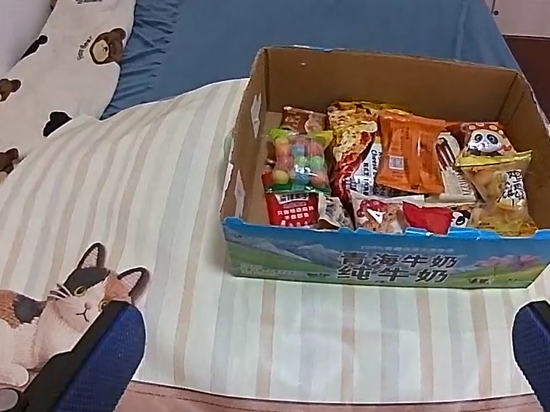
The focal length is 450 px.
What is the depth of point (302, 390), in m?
0.40
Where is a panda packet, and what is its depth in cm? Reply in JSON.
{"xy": [486, 140], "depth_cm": 54.0}
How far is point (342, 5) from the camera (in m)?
1.39
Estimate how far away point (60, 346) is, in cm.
38.7
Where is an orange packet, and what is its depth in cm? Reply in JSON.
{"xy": [408, 155], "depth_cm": 52.3}
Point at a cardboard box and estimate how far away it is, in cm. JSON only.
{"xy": [396, 261], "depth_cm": 43.2}
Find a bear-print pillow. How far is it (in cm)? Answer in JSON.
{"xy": [51, 85], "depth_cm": 113.6}
